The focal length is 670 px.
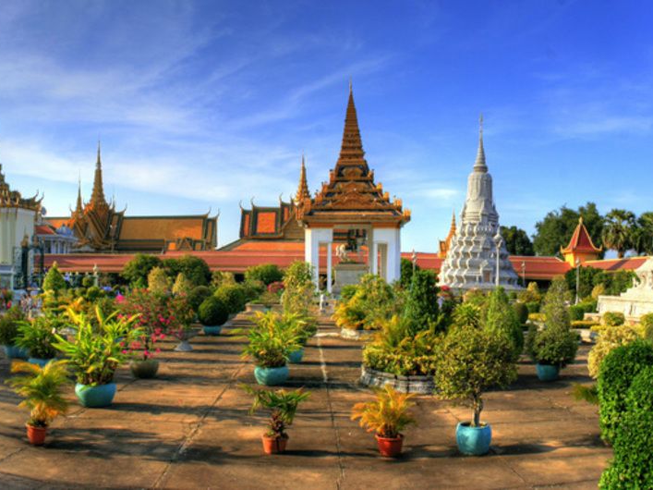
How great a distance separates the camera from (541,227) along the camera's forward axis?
65.4m

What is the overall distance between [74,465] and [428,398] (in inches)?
227

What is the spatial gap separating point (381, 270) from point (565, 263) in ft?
50.8

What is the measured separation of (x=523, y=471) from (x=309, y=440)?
2355 mm

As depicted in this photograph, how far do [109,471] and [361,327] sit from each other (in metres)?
14.1

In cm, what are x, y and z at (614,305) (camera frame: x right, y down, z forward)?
(1015, 215, 2508)

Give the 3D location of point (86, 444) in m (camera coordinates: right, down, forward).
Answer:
(-2.74, 2.27, 7.45)

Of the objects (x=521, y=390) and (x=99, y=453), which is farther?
(x=521, y=390)

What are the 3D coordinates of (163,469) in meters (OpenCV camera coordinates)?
(-1.64, 2.26, 6.67)

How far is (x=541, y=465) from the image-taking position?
23.6ft

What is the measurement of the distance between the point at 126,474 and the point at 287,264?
34.8 m

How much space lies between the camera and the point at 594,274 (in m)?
38.7

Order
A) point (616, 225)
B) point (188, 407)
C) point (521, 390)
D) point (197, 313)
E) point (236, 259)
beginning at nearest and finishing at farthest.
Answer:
1. point (188, 407)
2. point (521, 390)
3. point (197, 313)
4. point (236, 259)
5. point (616, 225)

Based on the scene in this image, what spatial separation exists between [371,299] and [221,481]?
13565 millimetres

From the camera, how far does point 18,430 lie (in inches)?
312

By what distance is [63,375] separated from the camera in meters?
7.72

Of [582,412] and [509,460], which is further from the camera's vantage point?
[582,412]

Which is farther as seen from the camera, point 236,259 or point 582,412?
point 236,259

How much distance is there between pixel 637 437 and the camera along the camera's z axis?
4927 millimetres

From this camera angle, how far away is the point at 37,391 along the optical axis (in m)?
7.25

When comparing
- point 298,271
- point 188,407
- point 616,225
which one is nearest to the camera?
point 188,407

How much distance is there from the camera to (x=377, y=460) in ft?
23.8

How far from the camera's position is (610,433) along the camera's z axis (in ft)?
18.3
